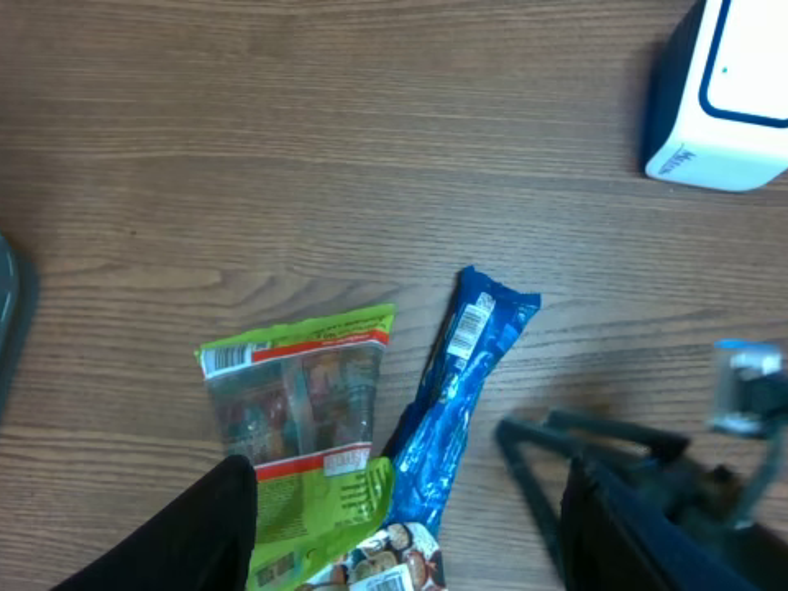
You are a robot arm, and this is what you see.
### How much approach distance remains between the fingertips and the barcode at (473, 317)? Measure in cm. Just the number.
24.5

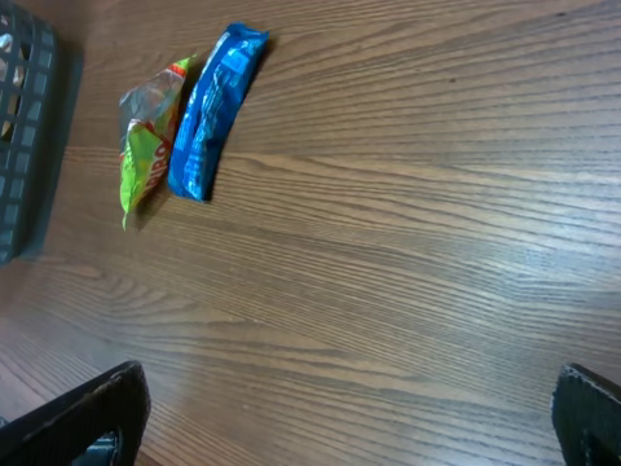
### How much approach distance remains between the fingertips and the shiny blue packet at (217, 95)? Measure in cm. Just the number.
36.7

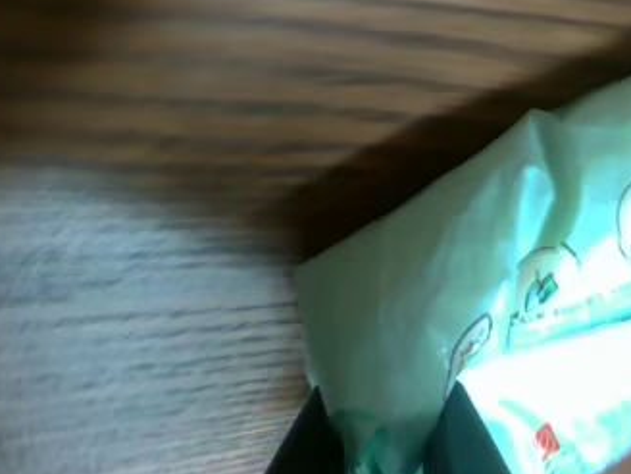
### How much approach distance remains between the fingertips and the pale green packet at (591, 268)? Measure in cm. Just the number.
0.6

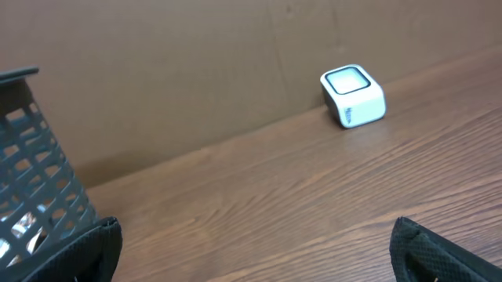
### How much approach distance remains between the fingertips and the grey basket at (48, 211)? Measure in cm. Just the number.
15.0

